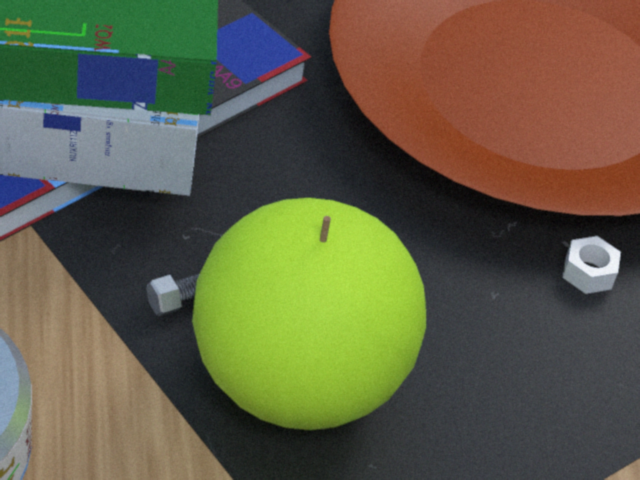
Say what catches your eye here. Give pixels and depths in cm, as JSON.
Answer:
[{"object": "nut", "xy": [593, 255], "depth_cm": 66.9}]

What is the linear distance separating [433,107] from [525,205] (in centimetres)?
7.7

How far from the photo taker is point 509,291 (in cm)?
65.6

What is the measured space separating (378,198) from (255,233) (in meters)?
0.12

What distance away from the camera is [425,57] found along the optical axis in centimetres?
73.8

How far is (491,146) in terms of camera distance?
2.312 feet

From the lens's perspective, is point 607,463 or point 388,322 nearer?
point 388,322

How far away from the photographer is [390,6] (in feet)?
2.45

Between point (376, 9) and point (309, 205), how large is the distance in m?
0.19

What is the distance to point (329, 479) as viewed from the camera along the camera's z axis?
1.919ft

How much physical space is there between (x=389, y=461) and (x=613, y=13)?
0.28 m

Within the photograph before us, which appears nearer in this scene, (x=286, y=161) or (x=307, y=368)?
(x=307, y=368)

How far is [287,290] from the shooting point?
550 millimetres

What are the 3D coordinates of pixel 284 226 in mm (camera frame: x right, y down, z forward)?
(-12, -4, 564)

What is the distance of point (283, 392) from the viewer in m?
0.56

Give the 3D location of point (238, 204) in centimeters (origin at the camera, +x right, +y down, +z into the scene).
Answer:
(-3.2, -1.4, 66.9)

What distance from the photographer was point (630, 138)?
71.9cm

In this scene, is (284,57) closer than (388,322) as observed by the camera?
No
